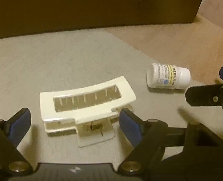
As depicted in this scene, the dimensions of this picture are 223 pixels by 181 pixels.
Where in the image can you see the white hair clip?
[86, 104]

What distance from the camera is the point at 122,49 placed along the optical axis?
0.821ft

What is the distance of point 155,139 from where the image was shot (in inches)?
3.45

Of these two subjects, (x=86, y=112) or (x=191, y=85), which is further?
(x=191, y=85)

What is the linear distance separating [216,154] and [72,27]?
0.790 feet

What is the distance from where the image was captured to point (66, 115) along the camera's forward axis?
15.6cm

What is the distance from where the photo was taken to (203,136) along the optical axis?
0.287 ft

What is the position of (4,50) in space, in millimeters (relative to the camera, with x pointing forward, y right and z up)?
(222, -141, 52)

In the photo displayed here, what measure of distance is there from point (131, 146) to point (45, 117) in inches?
3.30

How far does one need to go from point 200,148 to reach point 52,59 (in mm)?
198

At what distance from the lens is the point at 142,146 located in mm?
81

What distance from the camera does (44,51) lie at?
0.231m

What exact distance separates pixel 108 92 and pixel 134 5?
0.145 m

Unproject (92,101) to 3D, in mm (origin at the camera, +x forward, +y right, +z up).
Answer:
(171, -17, -9)

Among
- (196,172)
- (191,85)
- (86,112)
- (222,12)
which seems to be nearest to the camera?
(196,172)

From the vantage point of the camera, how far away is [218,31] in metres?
0.313

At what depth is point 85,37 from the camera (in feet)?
0.833

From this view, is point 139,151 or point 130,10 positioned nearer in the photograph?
point 139,151
